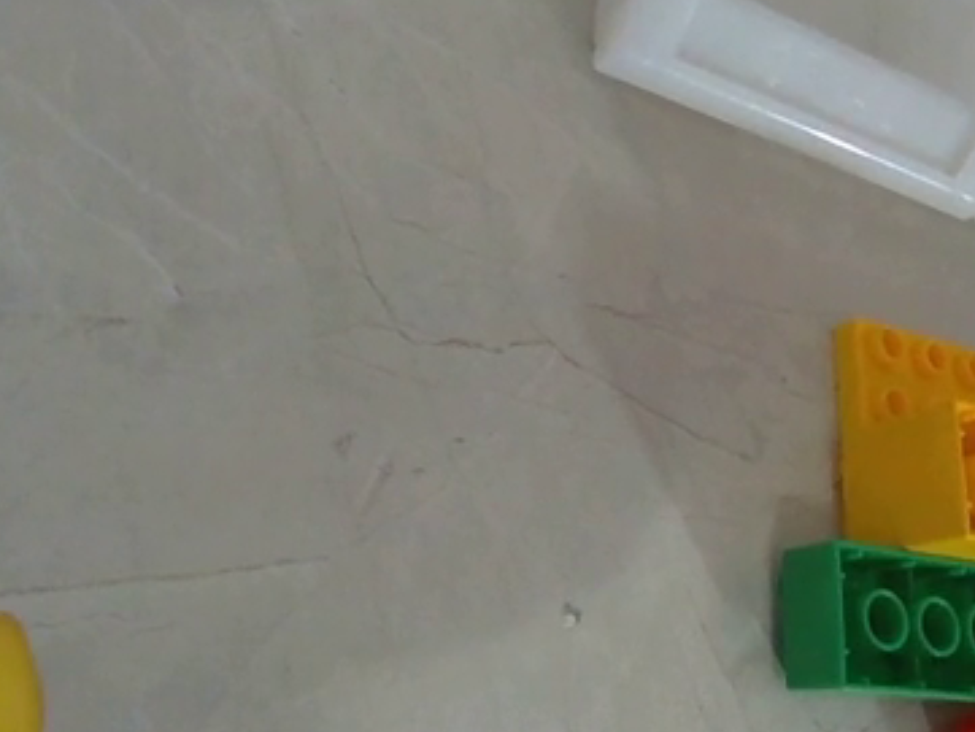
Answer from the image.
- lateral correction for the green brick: Right.
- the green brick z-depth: 24.0cm.
